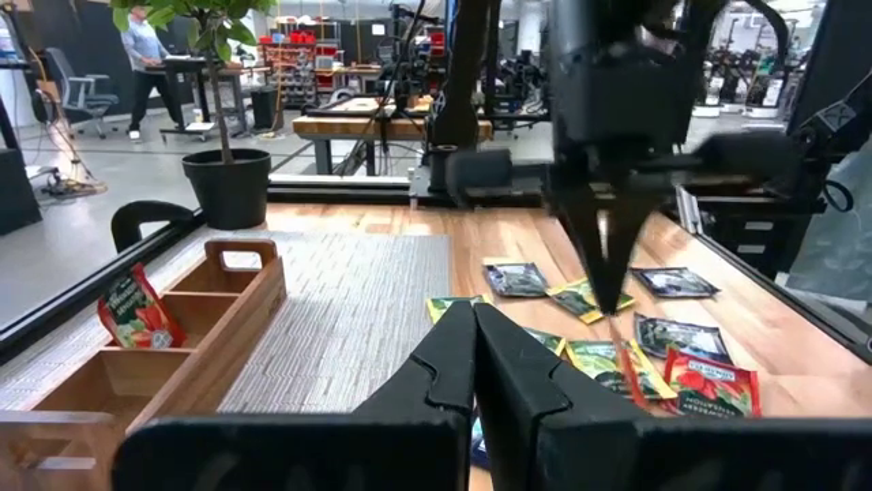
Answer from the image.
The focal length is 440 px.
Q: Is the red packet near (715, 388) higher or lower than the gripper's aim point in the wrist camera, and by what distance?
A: About 16.1 centimetres down.
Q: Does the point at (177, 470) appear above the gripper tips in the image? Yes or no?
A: No.
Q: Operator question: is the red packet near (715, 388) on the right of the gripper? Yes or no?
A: yes
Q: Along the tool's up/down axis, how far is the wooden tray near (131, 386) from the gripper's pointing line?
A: Looks like 13.9 centimetres down.
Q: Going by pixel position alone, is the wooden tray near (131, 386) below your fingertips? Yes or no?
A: Yes.
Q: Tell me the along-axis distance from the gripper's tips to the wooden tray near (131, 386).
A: I'd say 15.6 centimetres.
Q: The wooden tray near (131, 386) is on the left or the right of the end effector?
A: From what I can see, left.
